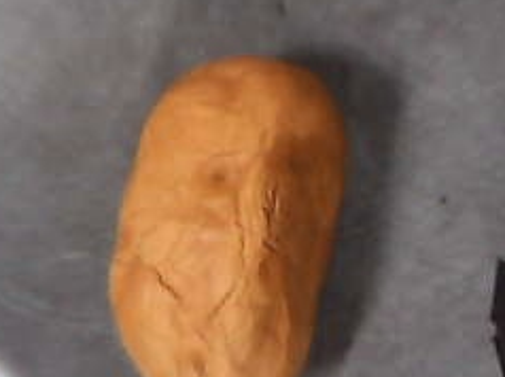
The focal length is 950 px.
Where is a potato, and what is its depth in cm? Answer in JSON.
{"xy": [230, 231], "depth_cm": 23.2}
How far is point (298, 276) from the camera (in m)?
0.24
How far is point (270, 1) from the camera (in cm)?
28.8
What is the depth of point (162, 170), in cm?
24.4
